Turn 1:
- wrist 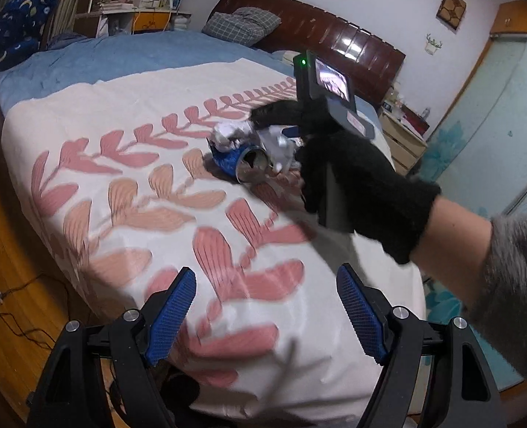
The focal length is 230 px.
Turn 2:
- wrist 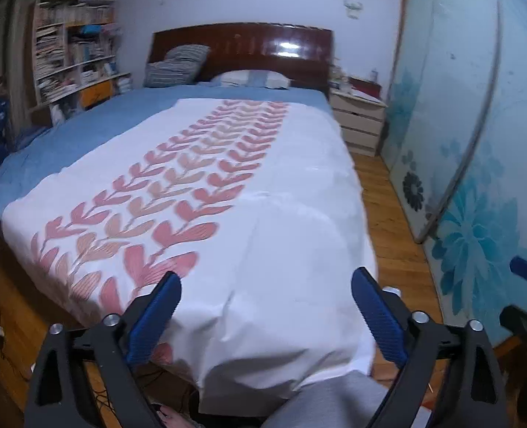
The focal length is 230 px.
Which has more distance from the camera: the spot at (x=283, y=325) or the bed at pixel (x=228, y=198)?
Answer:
the bed at pixel (x=228, y=198)
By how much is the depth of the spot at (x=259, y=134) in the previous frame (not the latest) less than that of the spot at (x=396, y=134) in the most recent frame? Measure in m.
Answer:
1.242 metres
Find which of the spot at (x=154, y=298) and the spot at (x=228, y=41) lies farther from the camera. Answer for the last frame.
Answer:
the spot at (x=228, y=41)
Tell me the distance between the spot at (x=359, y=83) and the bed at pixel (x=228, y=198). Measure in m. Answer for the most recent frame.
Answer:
1.885 metres
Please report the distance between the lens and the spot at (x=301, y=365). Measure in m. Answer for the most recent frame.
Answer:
0.211 metres
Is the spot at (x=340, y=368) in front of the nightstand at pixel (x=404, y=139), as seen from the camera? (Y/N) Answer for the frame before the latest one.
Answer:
Y
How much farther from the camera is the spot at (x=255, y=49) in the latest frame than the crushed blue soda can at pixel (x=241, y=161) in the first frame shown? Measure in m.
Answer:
1.360 metres
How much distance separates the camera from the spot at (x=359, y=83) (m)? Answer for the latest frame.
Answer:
1.630 metres
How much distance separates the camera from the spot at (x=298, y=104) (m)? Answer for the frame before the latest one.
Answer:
0.218 metres
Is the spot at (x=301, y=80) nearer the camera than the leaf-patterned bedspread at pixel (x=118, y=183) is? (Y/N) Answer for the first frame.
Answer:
N
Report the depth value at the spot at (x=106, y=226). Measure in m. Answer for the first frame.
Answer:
0.165 metres
